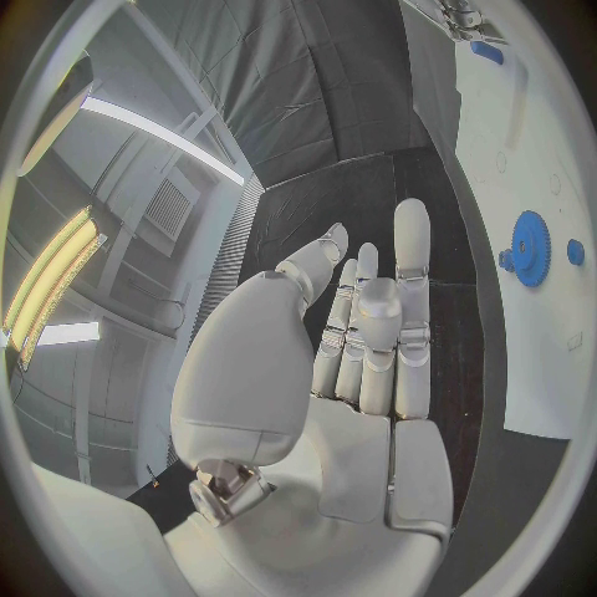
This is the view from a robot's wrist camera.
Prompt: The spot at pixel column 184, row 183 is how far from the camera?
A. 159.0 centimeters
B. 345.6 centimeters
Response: A. 159.0 centimeters

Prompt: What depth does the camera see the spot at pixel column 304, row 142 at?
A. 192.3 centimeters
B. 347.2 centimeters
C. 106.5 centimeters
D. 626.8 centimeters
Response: C. 106.5 centimeters

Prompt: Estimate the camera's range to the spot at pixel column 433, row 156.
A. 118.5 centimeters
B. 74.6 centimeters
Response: B. 74.6 centimeters

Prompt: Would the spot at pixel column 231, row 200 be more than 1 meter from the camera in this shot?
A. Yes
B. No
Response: A. Yes

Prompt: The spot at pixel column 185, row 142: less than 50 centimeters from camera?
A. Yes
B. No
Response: B. No

